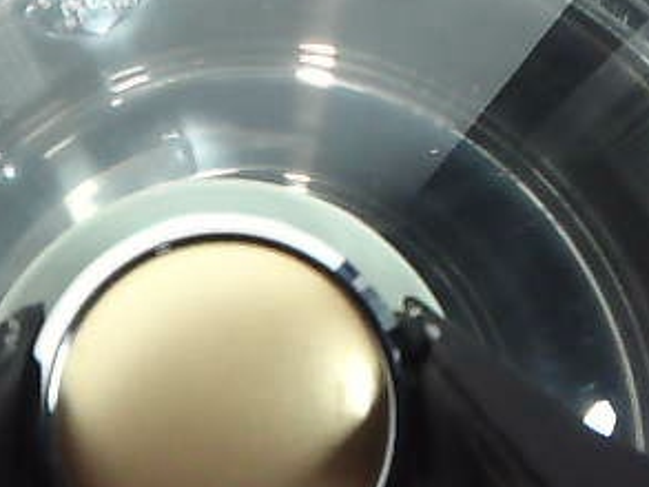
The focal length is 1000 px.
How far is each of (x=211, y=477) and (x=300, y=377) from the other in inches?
0.60

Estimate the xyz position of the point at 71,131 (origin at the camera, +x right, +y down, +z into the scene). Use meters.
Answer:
(-0.051, -0.023, 0.200)

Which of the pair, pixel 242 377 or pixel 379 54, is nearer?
pixel 242 377

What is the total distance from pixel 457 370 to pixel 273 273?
0.024 metres

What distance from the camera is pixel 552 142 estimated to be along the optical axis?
0.662ft

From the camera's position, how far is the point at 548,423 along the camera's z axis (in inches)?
3.99

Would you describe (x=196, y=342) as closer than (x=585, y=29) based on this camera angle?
Yes

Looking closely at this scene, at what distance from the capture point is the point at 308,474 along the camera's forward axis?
0.119 meters

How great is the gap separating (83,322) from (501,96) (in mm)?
110

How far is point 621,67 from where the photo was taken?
0.193 metres

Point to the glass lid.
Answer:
(227,45)

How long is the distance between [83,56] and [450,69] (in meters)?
0.074

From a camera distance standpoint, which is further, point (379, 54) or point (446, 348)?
point (379, 54)

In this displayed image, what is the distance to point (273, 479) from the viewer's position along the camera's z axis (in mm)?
119

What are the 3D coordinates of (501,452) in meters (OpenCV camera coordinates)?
(0.017, 0.020, 0.104)

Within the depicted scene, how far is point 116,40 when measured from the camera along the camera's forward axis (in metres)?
0.195

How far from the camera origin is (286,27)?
7.70 inches

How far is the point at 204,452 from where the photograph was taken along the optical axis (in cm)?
11.9
